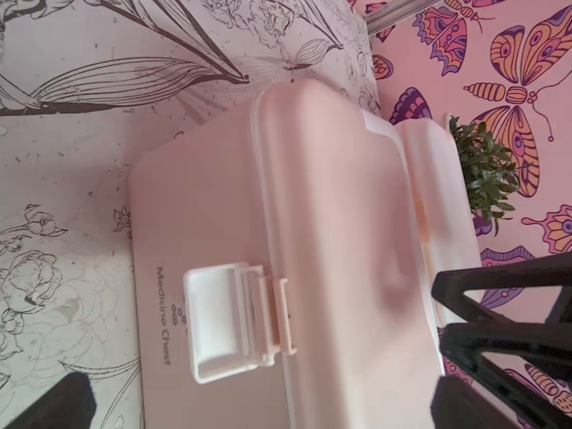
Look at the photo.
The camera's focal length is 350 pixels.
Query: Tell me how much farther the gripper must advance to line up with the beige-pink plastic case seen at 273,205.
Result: About 3.2in.
